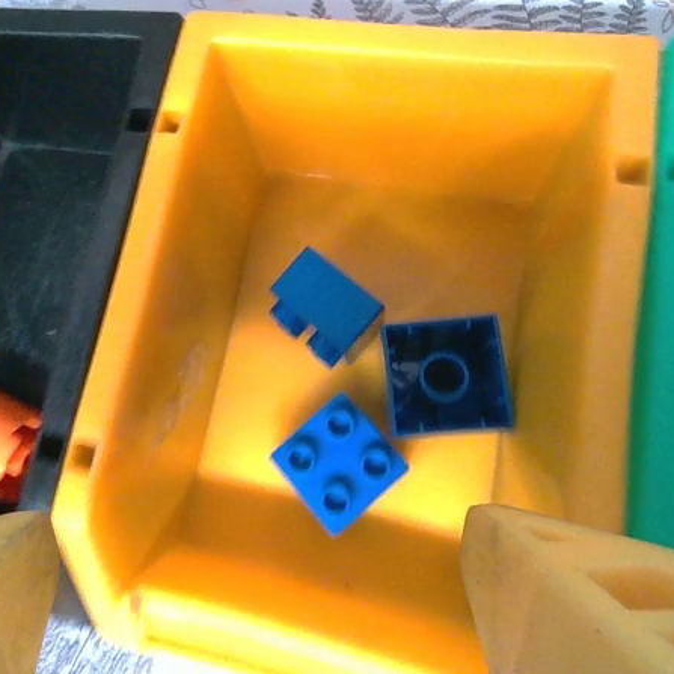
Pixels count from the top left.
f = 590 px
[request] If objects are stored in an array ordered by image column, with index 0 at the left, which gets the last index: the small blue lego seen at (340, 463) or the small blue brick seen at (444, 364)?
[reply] The small blue brick.
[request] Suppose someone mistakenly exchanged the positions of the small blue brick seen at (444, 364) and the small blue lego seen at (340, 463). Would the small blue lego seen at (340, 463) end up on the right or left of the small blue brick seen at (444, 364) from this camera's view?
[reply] Right.
